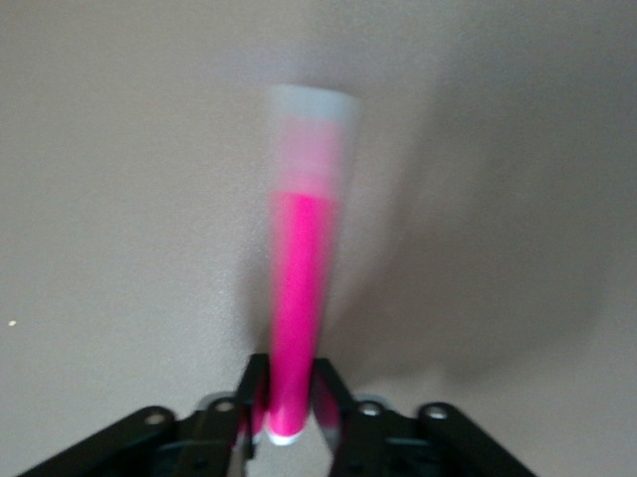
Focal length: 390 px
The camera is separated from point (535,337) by 14.1 centimetres.
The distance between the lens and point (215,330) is 16.1 centimetres.
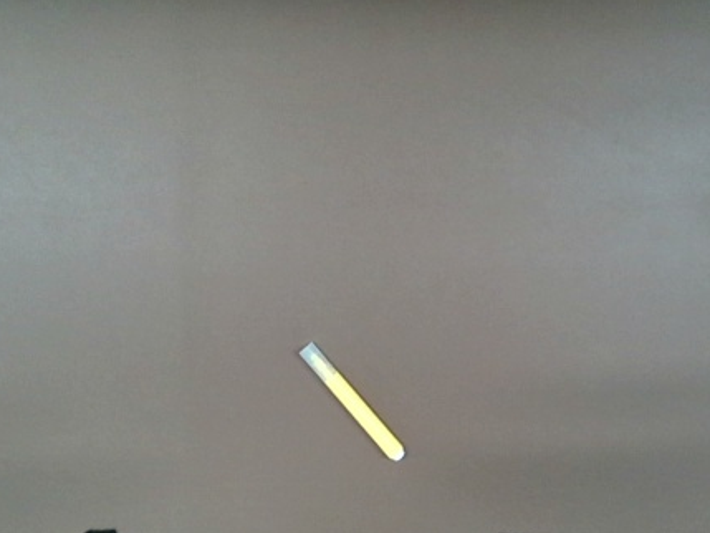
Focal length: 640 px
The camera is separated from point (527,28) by 57.6 centimetres.
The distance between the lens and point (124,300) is 57.1 centimetres.
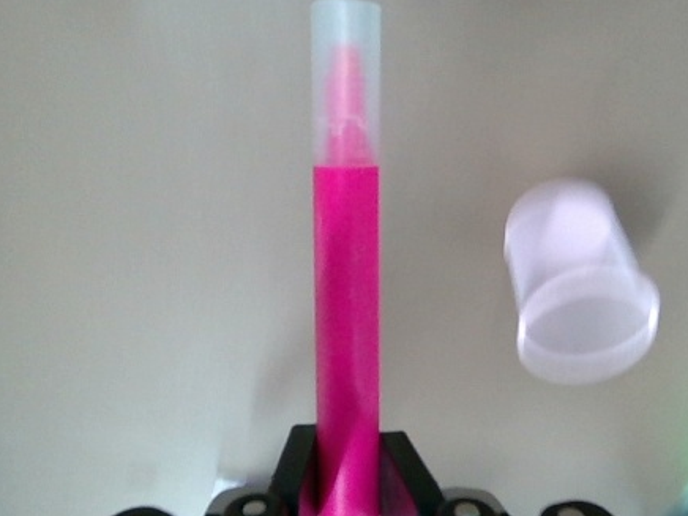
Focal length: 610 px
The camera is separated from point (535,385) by 58.9 centimetres.
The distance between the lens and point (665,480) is 70.1 centimetres.
